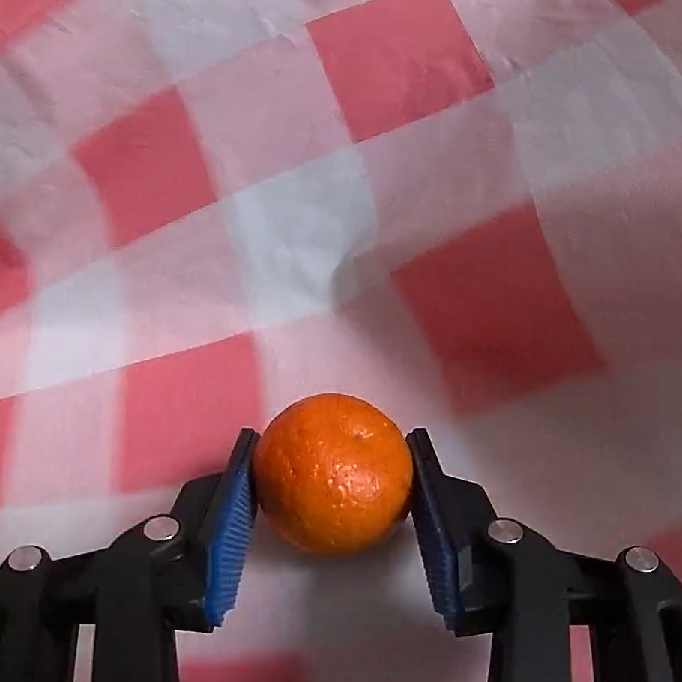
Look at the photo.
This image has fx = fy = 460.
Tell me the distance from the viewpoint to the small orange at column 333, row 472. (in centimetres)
About 9.3 cm from the camera.
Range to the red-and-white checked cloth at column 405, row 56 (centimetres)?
14.8 cm, roughly.
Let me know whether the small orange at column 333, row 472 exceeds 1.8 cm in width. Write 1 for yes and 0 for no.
1
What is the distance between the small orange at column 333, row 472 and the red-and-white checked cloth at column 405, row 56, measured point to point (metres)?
~0.144 m
